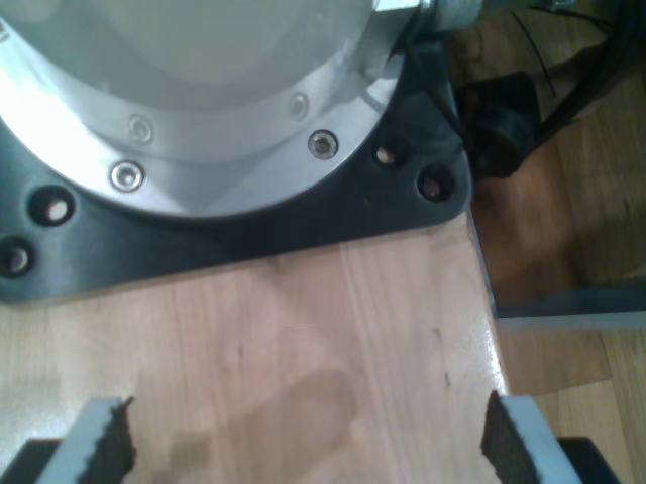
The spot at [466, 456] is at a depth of 7 inches.
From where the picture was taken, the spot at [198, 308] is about 7 inches away.
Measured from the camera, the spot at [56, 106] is 6 inches away.
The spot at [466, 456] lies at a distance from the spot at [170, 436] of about 3 inches.
